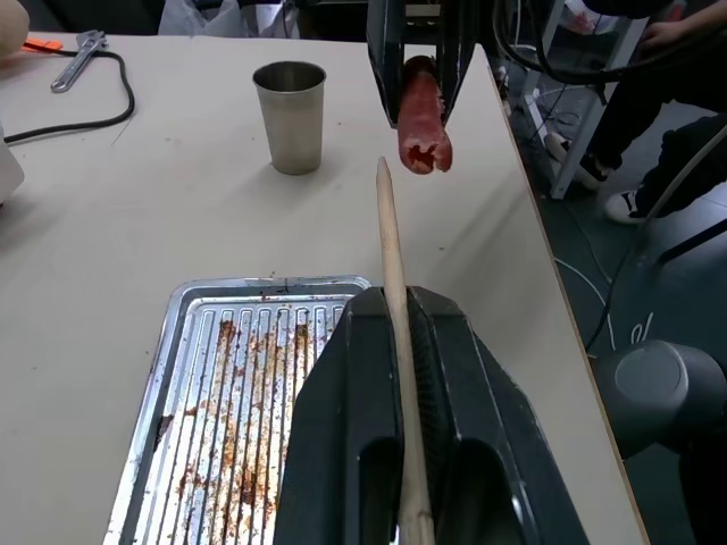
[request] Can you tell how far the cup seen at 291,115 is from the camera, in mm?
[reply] roughly 363 millimeters
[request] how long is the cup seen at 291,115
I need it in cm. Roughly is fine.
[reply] roughly 10 centimeters
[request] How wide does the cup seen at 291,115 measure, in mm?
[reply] roughly 50 millimeters
